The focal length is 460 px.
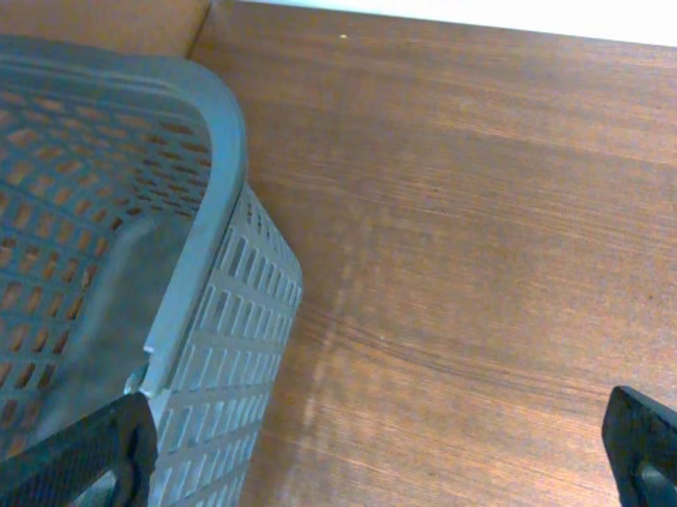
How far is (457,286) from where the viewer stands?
0.47 metres

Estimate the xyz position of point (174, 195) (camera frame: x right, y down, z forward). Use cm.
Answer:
(-16.5, -5.9, 48.2)

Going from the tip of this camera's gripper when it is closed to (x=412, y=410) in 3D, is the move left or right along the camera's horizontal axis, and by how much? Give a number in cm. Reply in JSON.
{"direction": "right", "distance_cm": 6.6}

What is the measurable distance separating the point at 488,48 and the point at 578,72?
0.11m

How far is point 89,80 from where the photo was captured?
29.5cm

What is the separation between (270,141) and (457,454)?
0.41m

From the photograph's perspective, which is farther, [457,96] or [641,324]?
[457,96]

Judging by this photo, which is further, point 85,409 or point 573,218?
point 85,409

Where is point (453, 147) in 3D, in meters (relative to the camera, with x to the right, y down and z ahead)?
(0.133, -0.123, 0.518)

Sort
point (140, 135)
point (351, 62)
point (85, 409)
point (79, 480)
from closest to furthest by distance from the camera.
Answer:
point (79, 480), point (140, 135), point (85, 409), point (351, 62)

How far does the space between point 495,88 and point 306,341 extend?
1.200 feet

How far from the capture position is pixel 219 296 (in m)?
0.28

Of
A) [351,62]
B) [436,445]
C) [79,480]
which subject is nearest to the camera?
[79,480]

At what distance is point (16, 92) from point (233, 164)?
0.21 meters

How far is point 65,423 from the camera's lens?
50.6 centimetres

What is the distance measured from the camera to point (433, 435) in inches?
17.24

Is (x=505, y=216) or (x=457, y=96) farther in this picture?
(x=457, y=96)

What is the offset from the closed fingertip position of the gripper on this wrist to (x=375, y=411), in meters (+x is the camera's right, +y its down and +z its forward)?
(0.030, 0.125, 0.363)

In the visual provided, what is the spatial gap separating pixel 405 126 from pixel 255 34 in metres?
0.26

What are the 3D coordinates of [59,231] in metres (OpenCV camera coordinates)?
(-0.277, -0.022, 0.484)

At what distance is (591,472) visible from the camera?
1.298 feet

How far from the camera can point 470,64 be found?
54.4cm

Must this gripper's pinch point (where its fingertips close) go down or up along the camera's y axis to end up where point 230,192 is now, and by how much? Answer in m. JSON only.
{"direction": "up", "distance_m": 0.065}

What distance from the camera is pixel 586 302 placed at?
43.7 centimetres

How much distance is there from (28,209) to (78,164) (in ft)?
0.19

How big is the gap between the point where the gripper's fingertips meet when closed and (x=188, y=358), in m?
0.18

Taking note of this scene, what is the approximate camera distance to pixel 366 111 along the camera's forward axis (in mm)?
558
